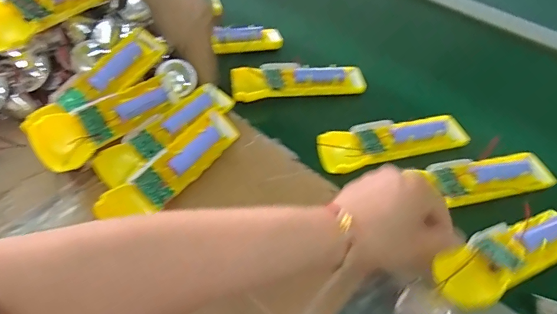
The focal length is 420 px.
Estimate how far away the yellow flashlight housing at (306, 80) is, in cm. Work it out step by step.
Edge pixels: (230, 85), (363, 74)
Real span ≈ 17.0 cm
Apparent span = √((363 - 230)² + (85 - 74)²) = 133 px
Distance = focal length · real span / apparent span = 420 · 17.0 / 133 = 53.7 cm
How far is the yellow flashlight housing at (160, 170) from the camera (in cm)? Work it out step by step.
Edge pixels: (99, 218), (227, 118)
Real span ≈ 16.6 cm
Apparent span = √((227 - 99)² + (218 - 118)²) = 162 px
Distance = focal length · real span / apparent span = 420 · 16.6 / 162 = 43.0 cm
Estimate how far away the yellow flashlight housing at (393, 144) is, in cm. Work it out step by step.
Edge pixels: (318, 157), (460, 124)
Real span ≈ 16.1 cm
Apparent span = √((460 - 318)² + (157 - 124)²) = 146 px
Distance = focal length · real span / apparent span = 420 · 16.1 / 146 = 46.3 cm
